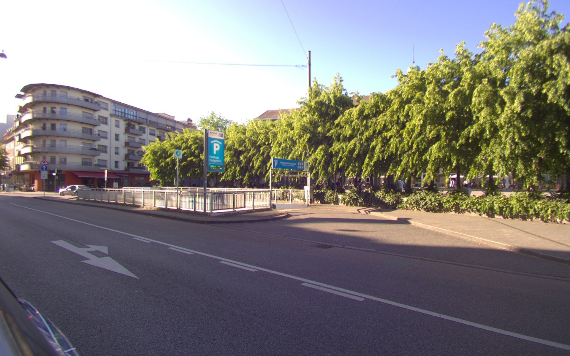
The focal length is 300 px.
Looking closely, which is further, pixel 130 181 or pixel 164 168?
pixel 130 181

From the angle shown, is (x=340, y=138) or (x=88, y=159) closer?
(x=340, y=138)

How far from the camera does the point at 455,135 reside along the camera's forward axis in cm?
1280

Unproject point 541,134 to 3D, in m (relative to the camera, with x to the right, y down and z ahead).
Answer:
(9.29, -1.46, 10.54)

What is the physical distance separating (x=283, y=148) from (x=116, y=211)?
1250cm

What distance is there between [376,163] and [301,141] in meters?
6.34

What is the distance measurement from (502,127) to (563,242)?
533 centimetres

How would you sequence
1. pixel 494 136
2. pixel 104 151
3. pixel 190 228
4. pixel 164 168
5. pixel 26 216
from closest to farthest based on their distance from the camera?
pixel 190 228, pixel 494 136, pixel 26 216, pixel 164 168, pixel 104 151

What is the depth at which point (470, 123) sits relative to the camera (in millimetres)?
12592

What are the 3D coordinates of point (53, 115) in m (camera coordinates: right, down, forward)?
(-38.74, -10.17, 50.51)

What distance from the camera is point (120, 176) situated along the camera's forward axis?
2424 inches

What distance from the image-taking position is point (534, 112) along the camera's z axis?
10.2m

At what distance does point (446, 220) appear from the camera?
1132 cm

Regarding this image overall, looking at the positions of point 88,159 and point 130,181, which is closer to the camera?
point 88,159

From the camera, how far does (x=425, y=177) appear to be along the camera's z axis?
45.7ft

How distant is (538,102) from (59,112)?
63.9 meters

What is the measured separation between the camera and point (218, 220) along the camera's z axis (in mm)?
12382

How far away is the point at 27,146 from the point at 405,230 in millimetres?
70422

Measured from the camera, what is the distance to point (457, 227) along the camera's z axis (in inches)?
391

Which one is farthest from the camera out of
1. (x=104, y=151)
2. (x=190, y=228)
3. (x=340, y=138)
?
(x=104, y=151)

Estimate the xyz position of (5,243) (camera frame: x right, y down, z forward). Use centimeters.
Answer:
(-698, 163, 753)

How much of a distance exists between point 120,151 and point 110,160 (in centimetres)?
357

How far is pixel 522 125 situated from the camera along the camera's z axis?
1034 centimetres
